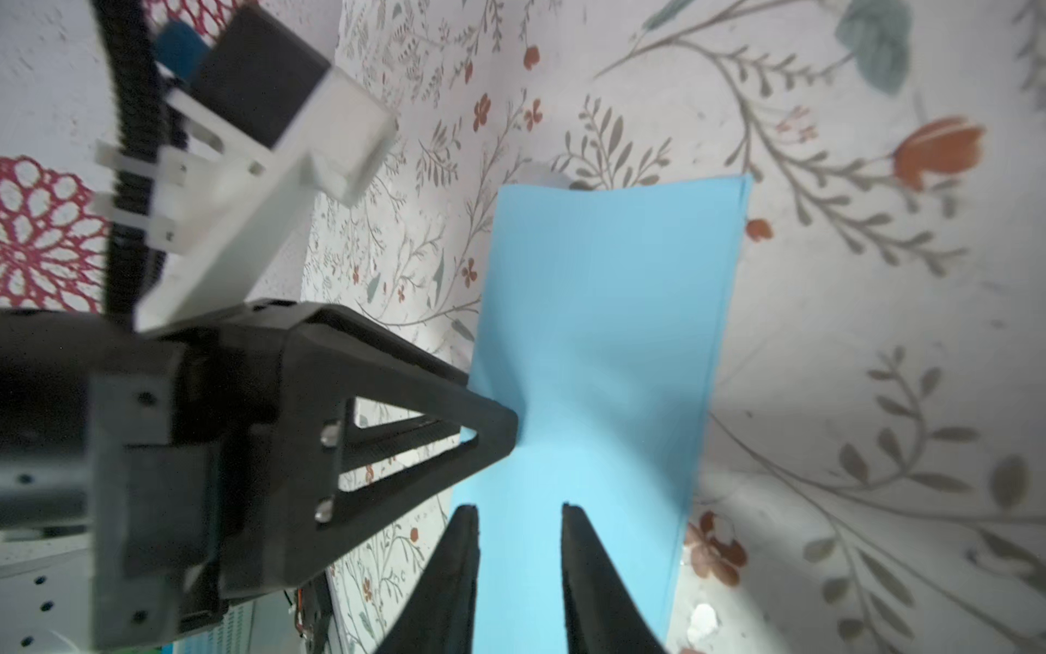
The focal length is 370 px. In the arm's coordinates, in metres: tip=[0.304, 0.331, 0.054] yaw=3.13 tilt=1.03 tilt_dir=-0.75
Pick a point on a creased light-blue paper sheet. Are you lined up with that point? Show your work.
Creased light-blue paper sheet: pixel (612, 266)
Going straight down, the gripper lands at: (609, 496)
Gap right in the picture ≈ 0.006 m
Gap up in the picture ≈ 0.070 m
Picture right, in the arm's axes = (cos(yaw), sin(yaw)) = (cos(3.13), sin(3.13)) = (-1.000, 0.012)
Picture up, in the arm's axes = (-sin(yaw), cos(yaw)) = (-0.012, -1.000)
Move = gap right × picture right + gap up × picture up = 0.006 × (-1.000, 0.012) + 0.070 × (-0.012, -1.000) = (-0.007, -0.070) m
Target = tip + move = (0.304, 0.331) + (-0.007, -0.070) = (0.297, 0.261) m
Distance to move = √((-0.007)² + (-0.070)²) = 0.070 m
Lined up (within 0.02 m)? 0.070 ≥ 0.02, so no
